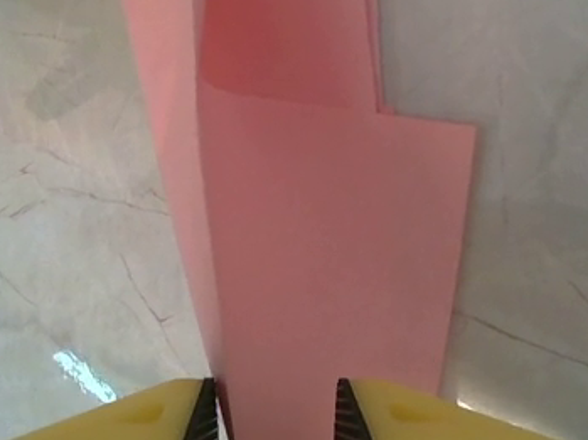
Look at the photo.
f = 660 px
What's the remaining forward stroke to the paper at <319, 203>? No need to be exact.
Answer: 0.03 m.
